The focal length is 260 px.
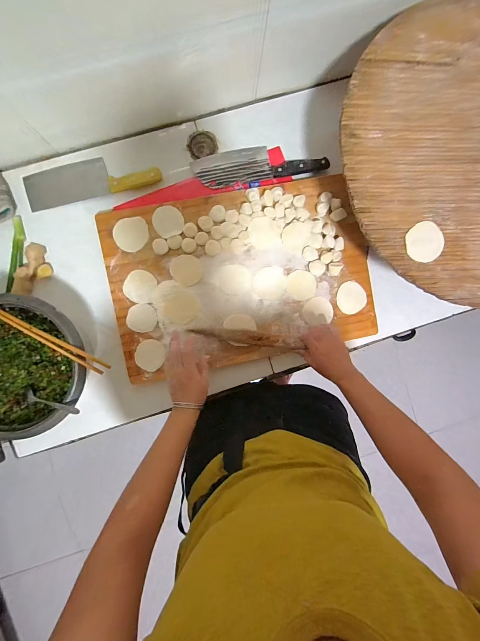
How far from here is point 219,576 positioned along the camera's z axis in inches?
8.45

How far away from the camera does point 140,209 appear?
1.857 feet

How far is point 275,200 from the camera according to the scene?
569mm

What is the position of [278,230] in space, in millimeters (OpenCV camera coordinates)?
(83, -196, 575)

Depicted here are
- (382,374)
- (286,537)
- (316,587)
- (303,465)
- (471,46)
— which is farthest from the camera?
(382,374)

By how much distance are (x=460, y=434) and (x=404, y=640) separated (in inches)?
61.54

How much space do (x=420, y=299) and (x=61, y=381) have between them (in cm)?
82.8

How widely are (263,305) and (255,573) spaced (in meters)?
0.444

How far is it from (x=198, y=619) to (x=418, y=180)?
630 mm

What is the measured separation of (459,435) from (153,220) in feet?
5.538

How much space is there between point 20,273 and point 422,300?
929 millimetres

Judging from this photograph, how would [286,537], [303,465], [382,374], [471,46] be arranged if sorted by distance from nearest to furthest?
[286,537] < [303,465] < [471,46] < [382,374]

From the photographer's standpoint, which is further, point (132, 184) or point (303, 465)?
point (132, 184)

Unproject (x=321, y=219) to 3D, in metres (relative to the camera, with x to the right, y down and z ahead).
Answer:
(0.176, -0.218, 0.572)

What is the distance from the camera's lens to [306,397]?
64.8 centimetres

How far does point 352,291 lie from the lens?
1.961ft

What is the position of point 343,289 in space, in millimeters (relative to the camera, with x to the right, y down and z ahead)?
(234, -70, 596)

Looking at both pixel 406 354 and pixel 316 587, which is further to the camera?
pixel 406 354

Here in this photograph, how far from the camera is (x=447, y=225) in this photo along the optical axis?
468 millimetres

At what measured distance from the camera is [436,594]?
0.199 meters

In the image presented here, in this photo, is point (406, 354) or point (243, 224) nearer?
point (243, 224)

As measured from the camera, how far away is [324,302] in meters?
0.598

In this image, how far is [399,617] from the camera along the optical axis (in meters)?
0.182
